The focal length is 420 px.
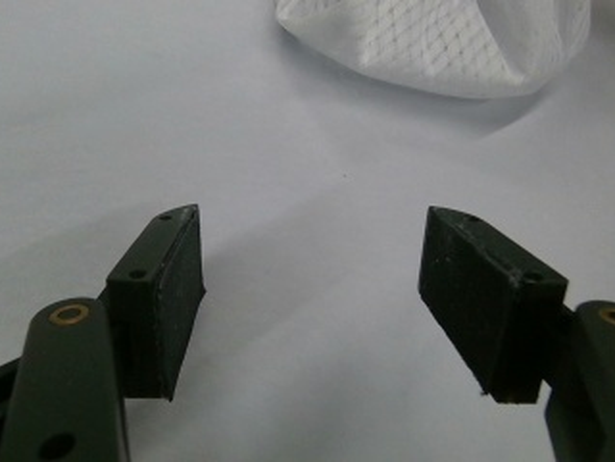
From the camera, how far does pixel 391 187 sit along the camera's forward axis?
0.563ft

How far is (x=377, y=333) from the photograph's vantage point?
144 mm

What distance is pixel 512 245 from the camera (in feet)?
0.276

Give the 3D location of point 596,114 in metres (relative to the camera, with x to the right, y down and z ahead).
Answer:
(0.159, -0.064, 0.243)

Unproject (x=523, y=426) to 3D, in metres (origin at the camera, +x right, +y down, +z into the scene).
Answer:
(0.075, 0.068, 0.151)

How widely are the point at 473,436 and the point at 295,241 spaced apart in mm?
88

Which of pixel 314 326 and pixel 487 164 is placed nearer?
pixel 314 326

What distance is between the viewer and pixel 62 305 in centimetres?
6.6

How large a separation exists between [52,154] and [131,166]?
2.5 cm

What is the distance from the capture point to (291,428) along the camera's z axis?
0.402 ft

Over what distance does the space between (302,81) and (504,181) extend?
0.332 ft

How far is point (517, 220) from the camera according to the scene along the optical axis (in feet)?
0.622

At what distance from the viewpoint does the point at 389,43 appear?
0.601 feet

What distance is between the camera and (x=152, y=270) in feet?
0.230

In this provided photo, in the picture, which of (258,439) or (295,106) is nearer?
(258,439)

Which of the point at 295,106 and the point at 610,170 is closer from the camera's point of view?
the point at 295,106

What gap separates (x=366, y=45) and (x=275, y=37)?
40mm
